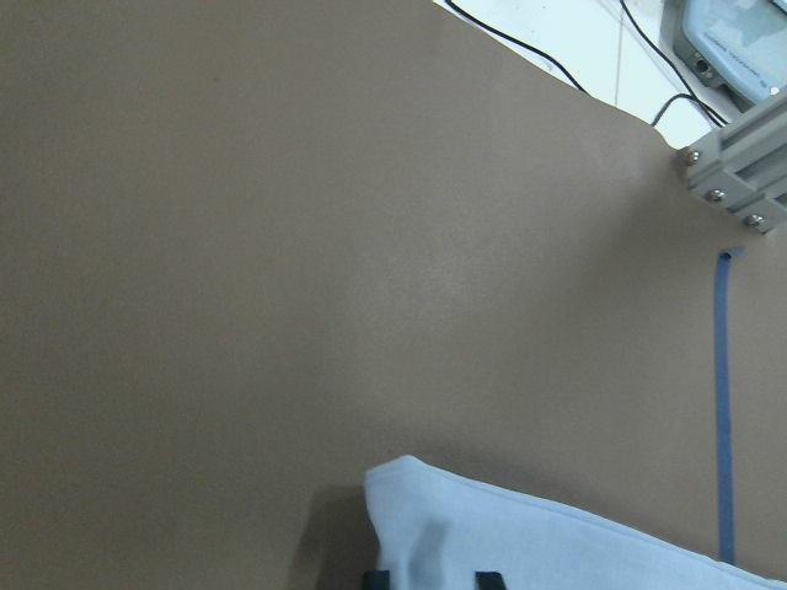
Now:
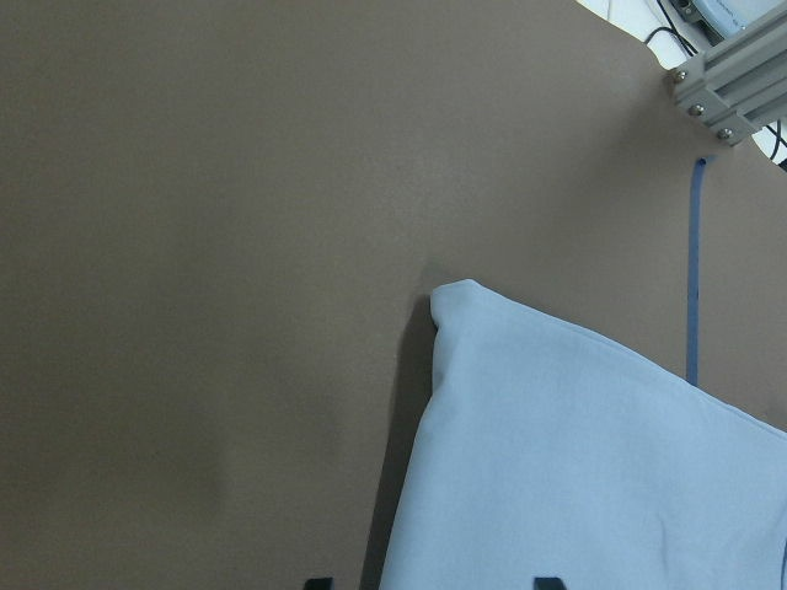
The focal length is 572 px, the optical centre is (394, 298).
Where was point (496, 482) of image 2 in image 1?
out of view
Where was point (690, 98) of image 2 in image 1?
[706, 183]
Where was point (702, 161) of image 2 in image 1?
[727, 256]
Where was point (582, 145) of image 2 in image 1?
[569, 249]
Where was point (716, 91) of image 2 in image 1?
[737, 173]
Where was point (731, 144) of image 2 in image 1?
[762, 232]
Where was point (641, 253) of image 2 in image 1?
[651, 381]
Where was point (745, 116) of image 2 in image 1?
[777, 199]
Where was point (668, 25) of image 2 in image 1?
[686, 91]
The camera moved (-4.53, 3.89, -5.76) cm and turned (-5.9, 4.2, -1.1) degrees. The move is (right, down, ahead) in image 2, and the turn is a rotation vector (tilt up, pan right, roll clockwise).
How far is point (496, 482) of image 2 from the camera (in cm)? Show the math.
Same point in image 1: out of view, so can't triangulate
Depth ~ 24.3 cm
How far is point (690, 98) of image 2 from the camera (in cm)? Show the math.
Same point in image 1: (706, 183)
Lens distortion: small
Without the rotation = (706, 183) rotated by (5.9, -4.2, 1.1) degrees = (663, 131)
Disparity in y = 131 - 98 = 33 px
Pixels from centre = 131 - 298 = -167 px
Depth = (focal length * move down - pixels from centre * move ahead) / disparity = (572 * 3.89 - (-167) * (-5.76)) / 33 = (2225.08 - 961.92) / 33 = 1263.16 / 33 = 38.3 cm
